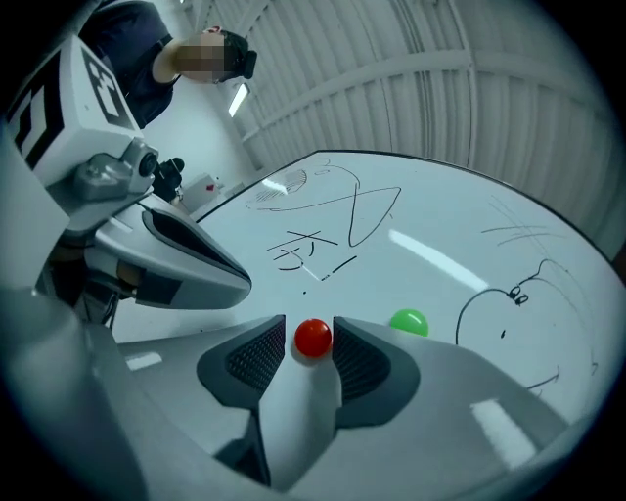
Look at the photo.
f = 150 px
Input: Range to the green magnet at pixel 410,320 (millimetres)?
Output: Approximately 90 millimetres.
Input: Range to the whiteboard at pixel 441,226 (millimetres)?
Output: Approximately 147 millimetres.
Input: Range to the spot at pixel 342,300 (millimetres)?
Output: Approximately 126 millimetres.
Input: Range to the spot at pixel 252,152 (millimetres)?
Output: Approximately 3264 millimetres.
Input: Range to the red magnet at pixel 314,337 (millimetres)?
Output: Approximately 100 millimetres.
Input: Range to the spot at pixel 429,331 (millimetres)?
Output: Approximately 87 millimetres.
